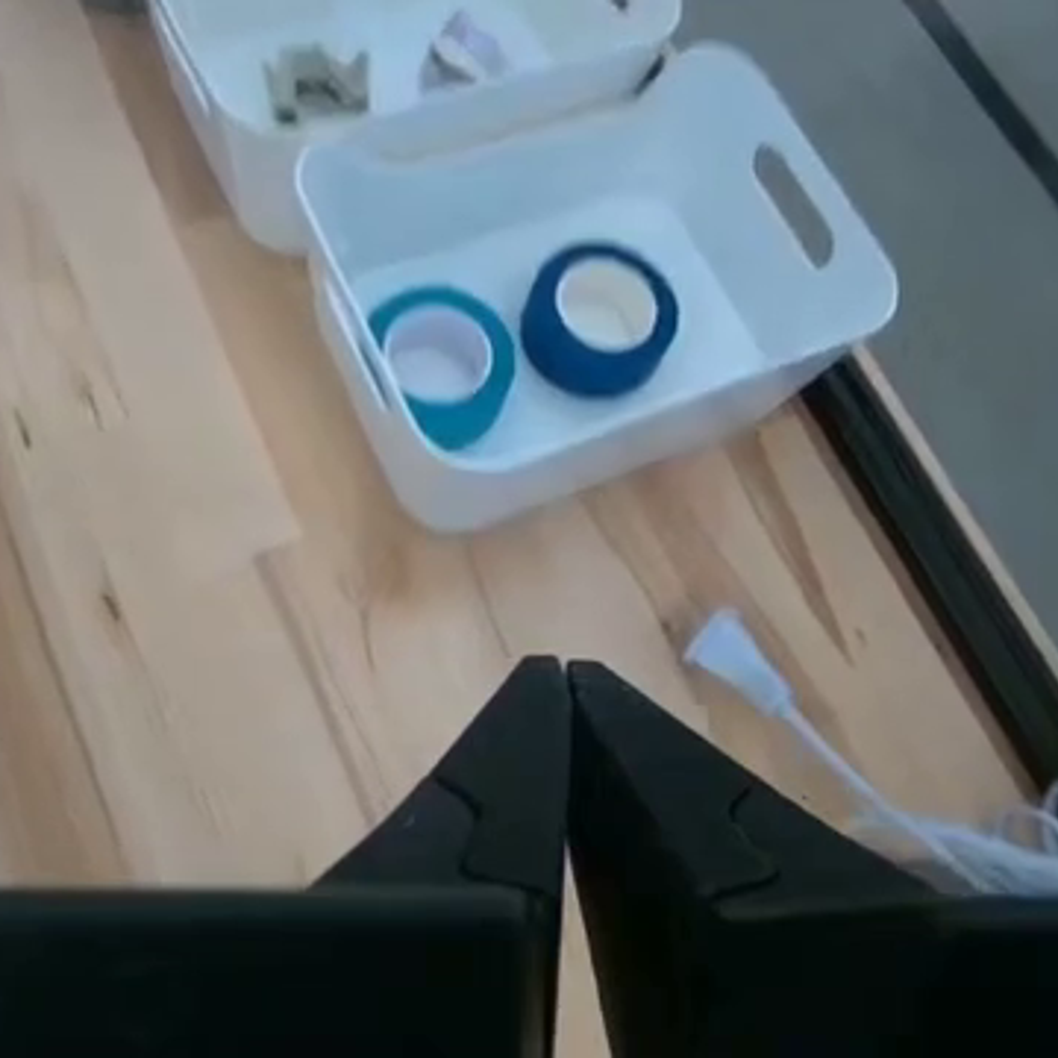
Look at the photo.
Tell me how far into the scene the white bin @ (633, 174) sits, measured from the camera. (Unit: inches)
About 16.8in

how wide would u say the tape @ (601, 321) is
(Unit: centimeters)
About 5.9cm

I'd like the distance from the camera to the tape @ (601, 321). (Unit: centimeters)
About 39.1cm

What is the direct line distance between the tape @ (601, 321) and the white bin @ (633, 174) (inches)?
About 3.3in

